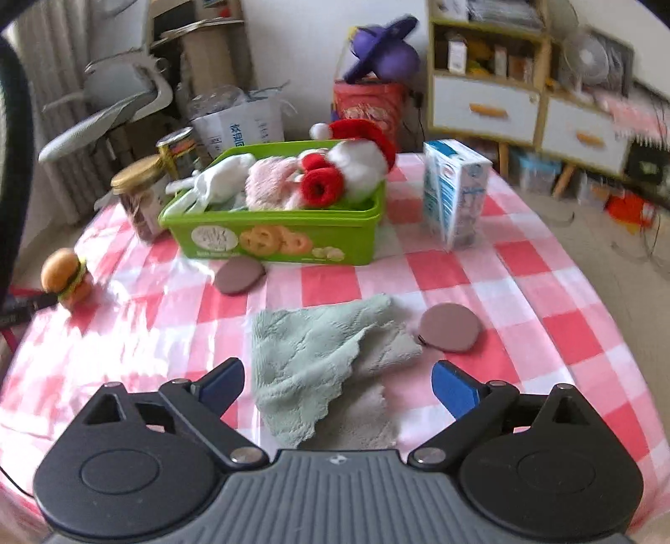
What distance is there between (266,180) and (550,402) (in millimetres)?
294

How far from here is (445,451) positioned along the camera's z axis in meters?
0.06

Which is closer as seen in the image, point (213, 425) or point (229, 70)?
point (213, 425)

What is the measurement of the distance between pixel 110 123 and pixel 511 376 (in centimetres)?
124.0

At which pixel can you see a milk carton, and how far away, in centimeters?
(454, 197), 27.9 centimeters

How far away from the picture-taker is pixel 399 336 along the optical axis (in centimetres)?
23.7

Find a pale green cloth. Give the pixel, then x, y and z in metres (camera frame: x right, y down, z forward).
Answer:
[322, 360], at (-0.011, 0.050, 0.219)

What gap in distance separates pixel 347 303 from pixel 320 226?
77 millimetres

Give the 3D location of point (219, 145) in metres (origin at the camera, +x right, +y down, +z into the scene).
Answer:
(-0.455, -0.560, 1.051)

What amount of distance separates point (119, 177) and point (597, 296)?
2.036ft

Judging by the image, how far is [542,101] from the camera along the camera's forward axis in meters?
0.71

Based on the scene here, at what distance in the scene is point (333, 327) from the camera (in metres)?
0.24

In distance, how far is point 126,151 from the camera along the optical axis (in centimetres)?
130.2

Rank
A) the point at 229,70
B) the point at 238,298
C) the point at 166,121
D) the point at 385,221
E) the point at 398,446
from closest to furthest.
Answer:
the point at 398,446, the point at 238,298, the point at 385,221, the point at 229,70, the point at 166,121

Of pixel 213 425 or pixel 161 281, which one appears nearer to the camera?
pixel 213 425

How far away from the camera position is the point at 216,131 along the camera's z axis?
100.8 cm

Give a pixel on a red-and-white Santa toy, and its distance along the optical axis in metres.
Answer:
(351,159), 0.278 metres

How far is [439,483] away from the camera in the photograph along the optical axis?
4.8 centimetres

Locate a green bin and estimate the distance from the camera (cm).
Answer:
(276, 239), 30.8 cm

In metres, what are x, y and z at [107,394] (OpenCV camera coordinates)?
(-0.068, 0.031, 0.070)

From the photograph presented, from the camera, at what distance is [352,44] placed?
2.790 ft
